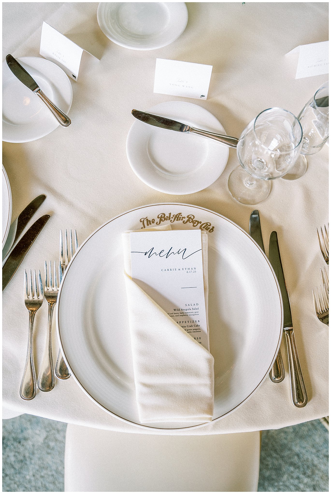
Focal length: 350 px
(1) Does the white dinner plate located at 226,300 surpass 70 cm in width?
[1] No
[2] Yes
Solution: [1] No
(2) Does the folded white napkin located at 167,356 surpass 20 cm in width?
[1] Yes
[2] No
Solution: [2] No
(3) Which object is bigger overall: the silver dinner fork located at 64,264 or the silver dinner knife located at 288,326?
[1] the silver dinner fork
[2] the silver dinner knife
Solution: [2] the silver dinner knife
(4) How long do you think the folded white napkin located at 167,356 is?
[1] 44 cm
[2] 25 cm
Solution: [2] 25 cm
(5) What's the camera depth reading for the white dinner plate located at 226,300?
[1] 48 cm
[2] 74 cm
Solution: [1] 48 cm
